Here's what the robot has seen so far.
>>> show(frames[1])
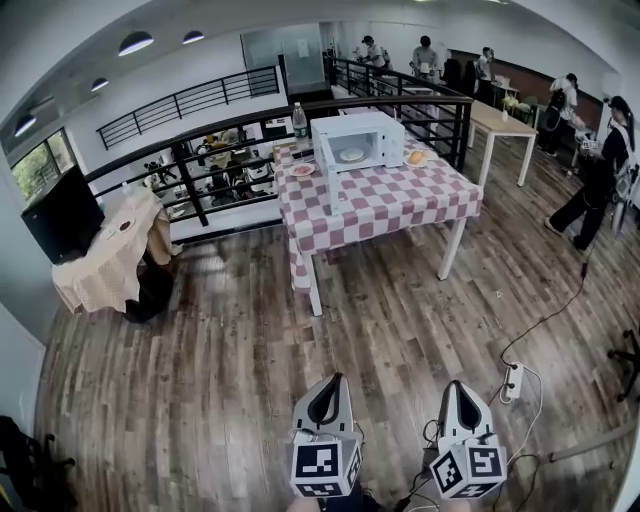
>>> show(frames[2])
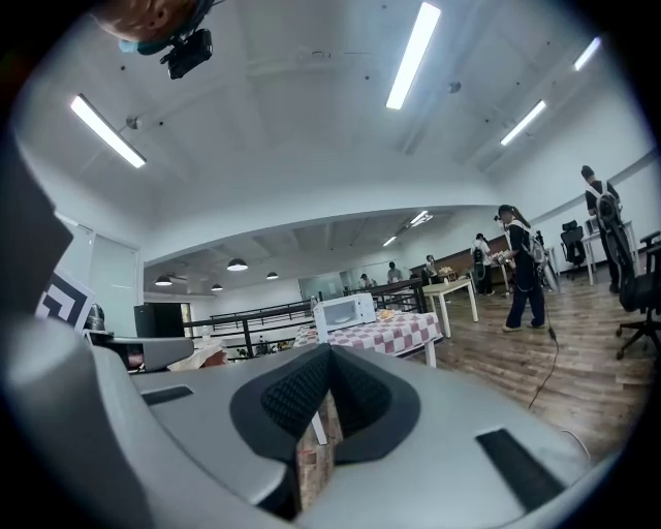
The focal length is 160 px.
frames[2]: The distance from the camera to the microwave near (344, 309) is 141 centimetres.
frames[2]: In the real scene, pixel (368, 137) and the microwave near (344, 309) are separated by 312 centimetres, point to point.
